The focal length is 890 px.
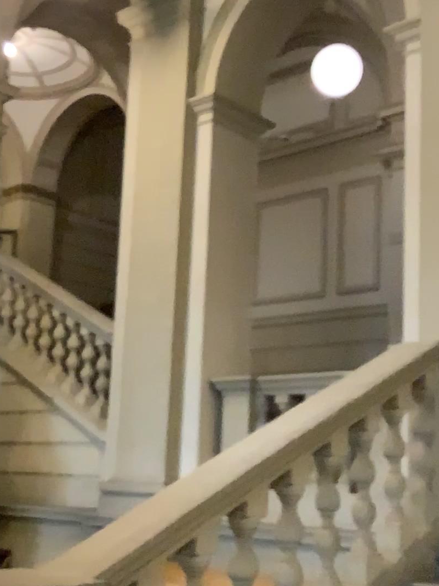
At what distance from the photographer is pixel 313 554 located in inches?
147

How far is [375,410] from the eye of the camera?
416 centimetres

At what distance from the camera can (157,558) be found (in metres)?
2.96

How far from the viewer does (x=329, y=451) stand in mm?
3893

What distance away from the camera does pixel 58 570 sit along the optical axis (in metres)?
2.55

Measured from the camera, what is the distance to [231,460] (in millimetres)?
3301

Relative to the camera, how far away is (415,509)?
4332mm
